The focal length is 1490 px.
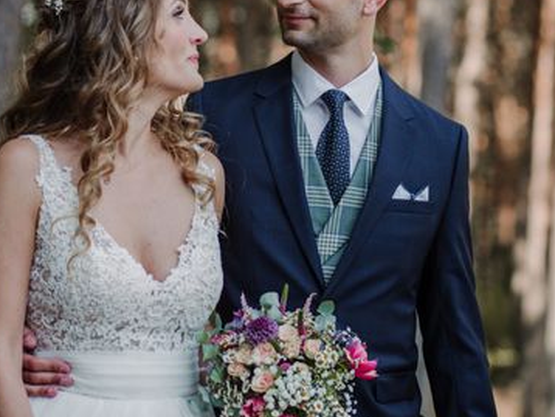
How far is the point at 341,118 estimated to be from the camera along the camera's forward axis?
3990 millimetres

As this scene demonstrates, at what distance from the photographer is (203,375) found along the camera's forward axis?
3823mm

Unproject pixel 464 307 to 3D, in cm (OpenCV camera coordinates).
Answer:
(50, 26, 398)

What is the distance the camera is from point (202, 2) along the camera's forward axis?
27.9 metres

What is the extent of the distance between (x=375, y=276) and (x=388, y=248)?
0.08 meters

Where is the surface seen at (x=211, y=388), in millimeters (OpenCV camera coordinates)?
(-161, 438, 3649)

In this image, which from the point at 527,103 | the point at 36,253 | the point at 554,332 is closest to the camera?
the point at 36,253

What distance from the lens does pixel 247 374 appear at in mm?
3547

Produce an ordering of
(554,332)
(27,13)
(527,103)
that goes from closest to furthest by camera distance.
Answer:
(554,332) < (27,13) < (527,103)

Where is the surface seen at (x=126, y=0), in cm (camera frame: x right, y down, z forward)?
(-38, -52, 371)

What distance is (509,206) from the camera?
33224 mm

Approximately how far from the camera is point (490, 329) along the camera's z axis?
31.2 m

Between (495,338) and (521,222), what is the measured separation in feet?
15.9

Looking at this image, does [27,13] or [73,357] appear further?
[27,13]

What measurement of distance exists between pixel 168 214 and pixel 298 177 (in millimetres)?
355

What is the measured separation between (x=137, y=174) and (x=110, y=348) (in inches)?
17.4

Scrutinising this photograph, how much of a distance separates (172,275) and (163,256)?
0.07m

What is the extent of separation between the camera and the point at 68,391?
3675 mm

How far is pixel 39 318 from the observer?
3646 millimetres

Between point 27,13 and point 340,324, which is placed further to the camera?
point 27,13

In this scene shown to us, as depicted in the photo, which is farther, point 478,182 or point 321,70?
point 478,182

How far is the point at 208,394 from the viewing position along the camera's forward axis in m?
3.71

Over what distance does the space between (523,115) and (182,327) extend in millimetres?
31798
